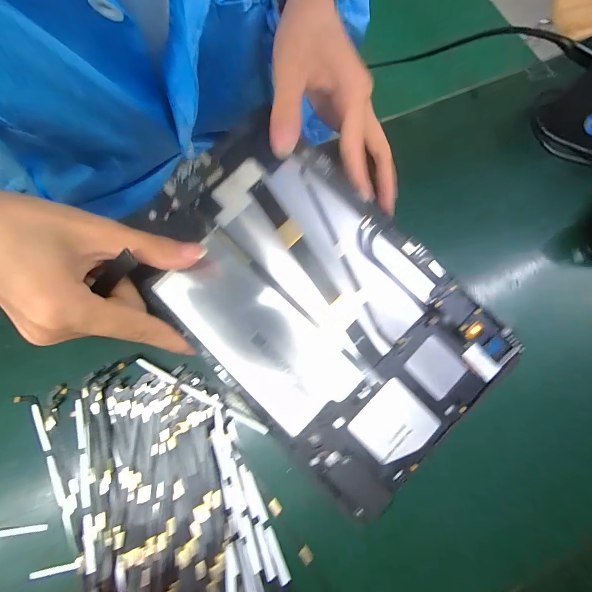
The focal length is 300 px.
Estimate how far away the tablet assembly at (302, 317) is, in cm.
19.4
